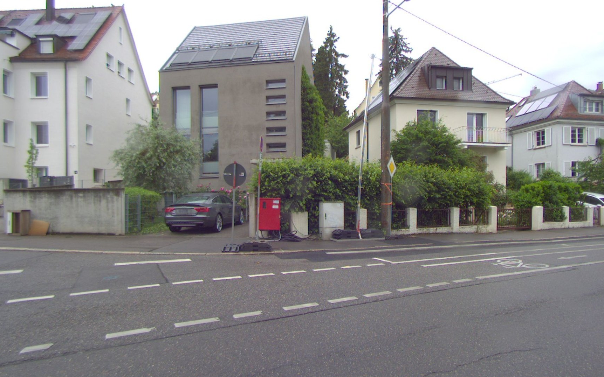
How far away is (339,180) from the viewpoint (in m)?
12.1

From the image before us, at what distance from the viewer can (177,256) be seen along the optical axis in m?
7.87

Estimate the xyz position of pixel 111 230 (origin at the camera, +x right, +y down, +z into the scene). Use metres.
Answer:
(-6.37, 1.36, 11.54)

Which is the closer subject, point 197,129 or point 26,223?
point 26,223

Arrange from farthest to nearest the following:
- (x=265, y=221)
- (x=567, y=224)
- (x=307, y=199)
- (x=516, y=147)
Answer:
(x=516, y=147)
(x=567, y=224)
(x=307, y=199)
(x=265, y=221)

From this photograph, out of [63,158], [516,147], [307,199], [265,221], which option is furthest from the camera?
[516,147]

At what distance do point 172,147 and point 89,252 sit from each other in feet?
25.0

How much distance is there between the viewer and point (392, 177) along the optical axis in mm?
13065

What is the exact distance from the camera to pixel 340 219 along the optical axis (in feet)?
38.1

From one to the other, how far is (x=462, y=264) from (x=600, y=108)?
3615 centimetres

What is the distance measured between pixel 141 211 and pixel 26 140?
1512 cm

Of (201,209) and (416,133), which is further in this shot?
(416,133)

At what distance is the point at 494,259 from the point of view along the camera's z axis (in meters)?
8.41

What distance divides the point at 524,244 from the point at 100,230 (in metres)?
14.2

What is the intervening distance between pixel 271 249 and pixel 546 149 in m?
33.3

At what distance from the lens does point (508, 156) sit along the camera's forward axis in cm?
3631

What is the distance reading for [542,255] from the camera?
8925 mm

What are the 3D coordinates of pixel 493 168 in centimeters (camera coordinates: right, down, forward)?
(1395, -141, 2523)

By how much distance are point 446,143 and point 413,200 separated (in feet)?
21.0

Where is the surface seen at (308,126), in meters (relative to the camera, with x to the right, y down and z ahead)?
(0.41, -3.63, 21.28)

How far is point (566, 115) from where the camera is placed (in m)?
31.2

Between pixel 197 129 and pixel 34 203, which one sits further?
pixel 197 129

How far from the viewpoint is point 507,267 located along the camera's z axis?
736 centimetres
